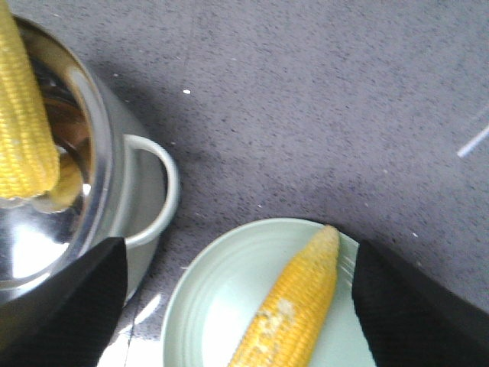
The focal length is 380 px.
To face the green plate at (218, 296) head-on, the hand should translate 1.7 centimetres to the left and 13.1 centimetres down.
The lateral offset of the pot at (112, 191) from the gripper fingertips is 7.3 centimetres to the left.
The gap from the gripper tips to the corn at (283, 332) is around 16.4 centimetres.
Ignoring sideways offset, the green plate at (218, 296) is ahead of the fingertips along the tool axis by 15.1 centimetres.
